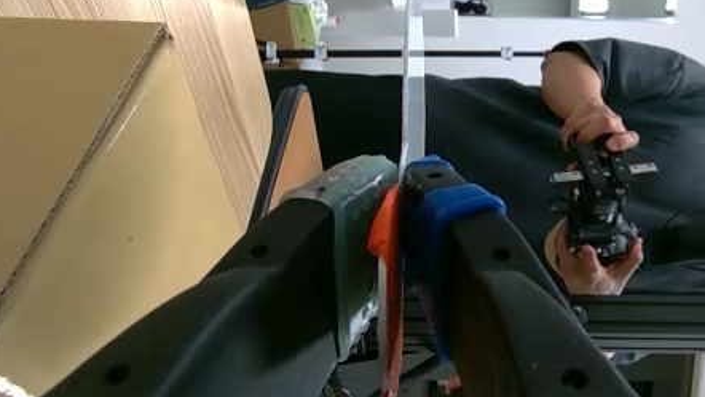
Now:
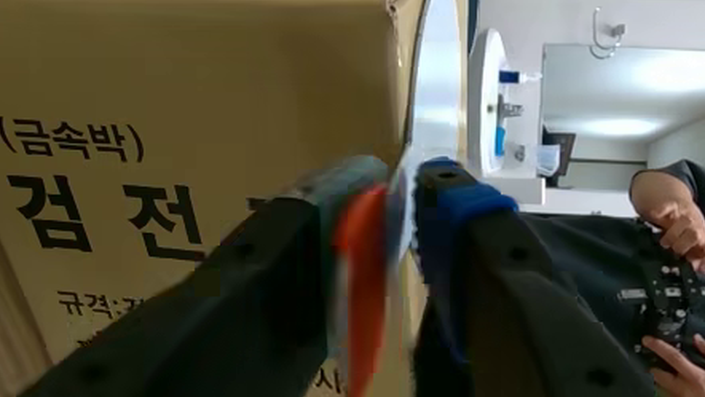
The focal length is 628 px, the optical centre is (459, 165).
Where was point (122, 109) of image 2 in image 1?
out of view
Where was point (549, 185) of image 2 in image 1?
[463, 13]
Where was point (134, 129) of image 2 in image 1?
out of view
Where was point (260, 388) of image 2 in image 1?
on the gripper
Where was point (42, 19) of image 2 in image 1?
out of view
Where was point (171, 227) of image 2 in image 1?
out of view
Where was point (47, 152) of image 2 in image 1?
out of view
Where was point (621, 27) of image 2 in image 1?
out of view
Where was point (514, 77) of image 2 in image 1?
out of view
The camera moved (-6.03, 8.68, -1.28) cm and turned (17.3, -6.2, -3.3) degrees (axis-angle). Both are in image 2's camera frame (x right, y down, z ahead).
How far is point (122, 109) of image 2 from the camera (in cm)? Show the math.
Same point in image 1: out of view, so can't triangulate
Depth ≈ 12.2 cm
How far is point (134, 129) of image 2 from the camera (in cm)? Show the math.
Same point in image 1: out of view, so can't triangulate
Depth ≈ 12.4 cm
